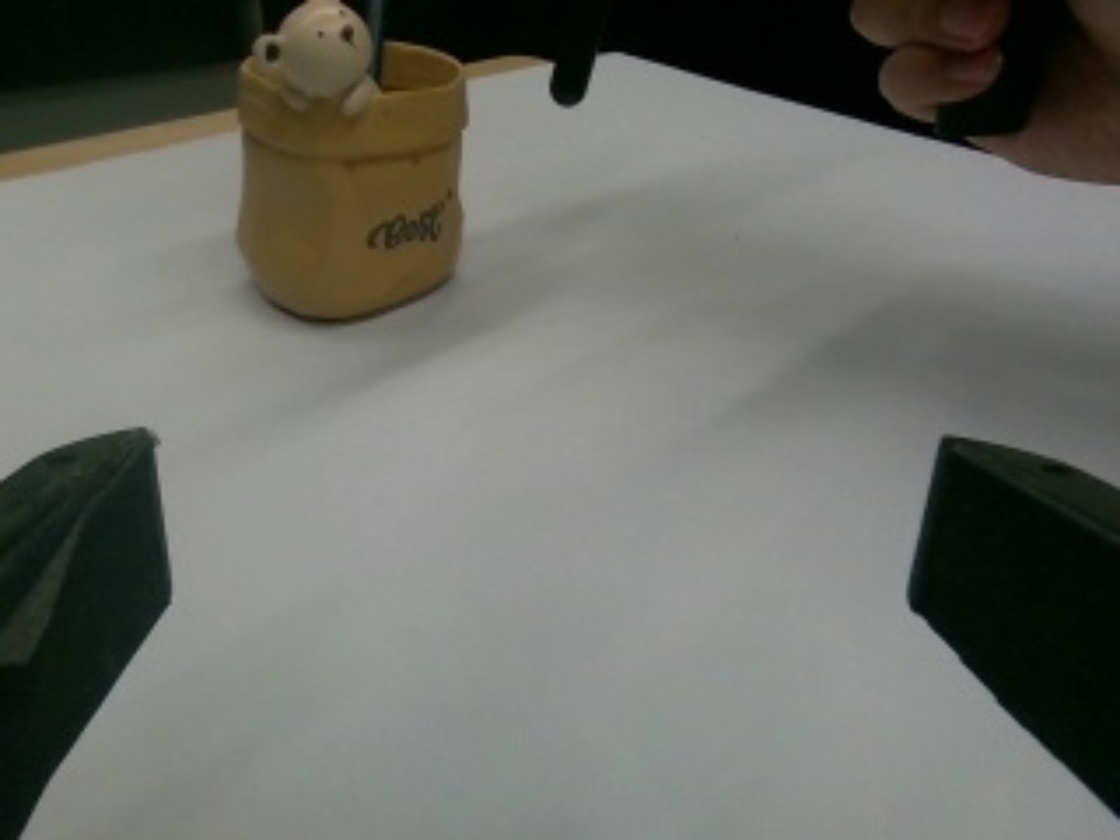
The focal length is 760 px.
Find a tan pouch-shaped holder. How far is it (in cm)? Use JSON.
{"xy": [355, 187], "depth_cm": 24.4}
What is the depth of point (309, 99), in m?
0.23
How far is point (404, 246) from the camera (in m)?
0.27
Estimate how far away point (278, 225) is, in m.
0.26
